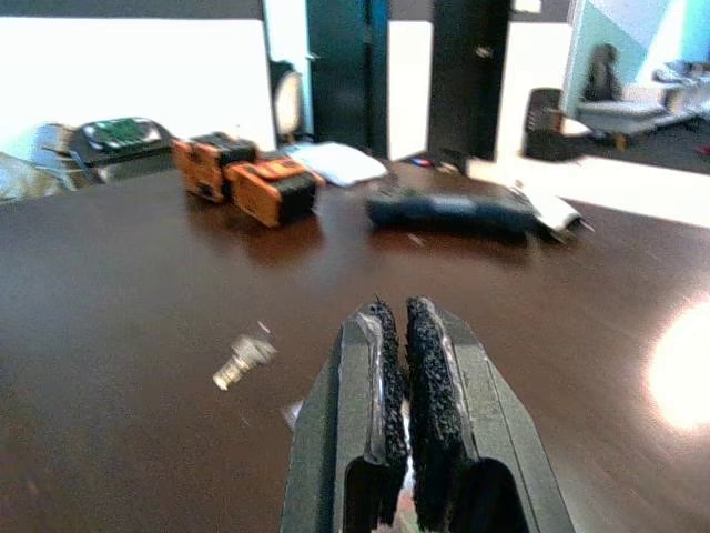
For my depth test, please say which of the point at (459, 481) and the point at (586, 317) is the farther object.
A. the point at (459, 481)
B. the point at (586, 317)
B.
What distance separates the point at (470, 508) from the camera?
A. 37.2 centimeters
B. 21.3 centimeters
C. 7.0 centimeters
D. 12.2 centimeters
C.
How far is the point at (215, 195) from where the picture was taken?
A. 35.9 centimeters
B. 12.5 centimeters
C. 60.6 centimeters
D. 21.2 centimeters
C.
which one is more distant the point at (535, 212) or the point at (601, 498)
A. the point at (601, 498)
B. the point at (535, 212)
B.
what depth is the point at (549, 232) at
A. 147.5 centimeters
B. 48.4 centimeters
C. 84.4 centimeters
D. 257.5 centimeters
B.
